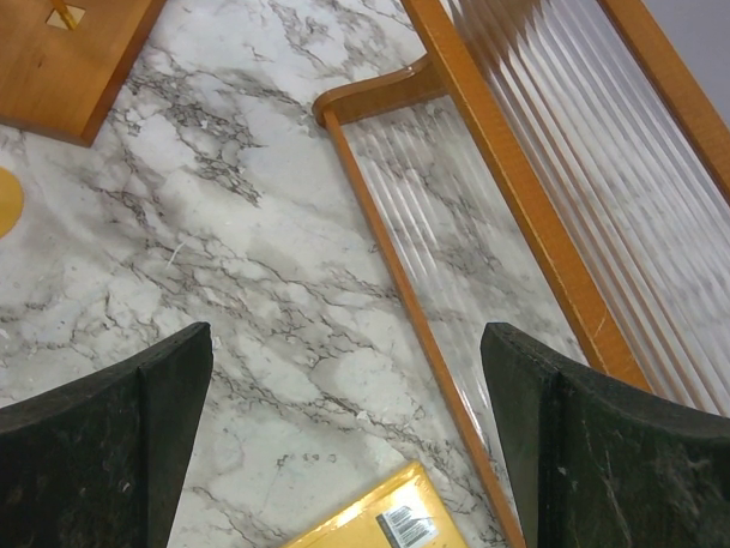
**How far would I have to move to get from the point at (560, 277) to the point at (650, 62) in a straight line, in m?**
0.157

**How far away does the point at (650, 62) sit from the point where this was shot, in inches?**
11.0

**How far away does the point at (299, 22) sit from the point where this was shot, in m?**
0.455

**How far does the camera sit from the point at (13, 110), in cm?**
37.5

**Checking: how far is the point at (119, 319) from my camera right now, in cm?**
35.6

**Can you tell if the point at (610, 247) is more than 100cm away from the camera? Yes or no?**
no

